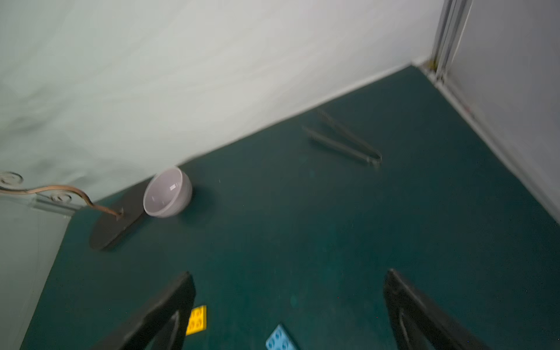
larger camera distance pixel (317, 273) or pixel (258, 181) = pixel (258, 181)
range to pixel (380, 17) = 403 mm
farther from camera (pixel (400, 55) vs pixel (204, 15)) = pixel (400, 55)
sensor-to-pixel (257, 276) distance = 379 mm
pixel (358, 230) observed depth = 356 mm
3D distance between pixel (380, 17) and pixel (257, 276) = 546 mm
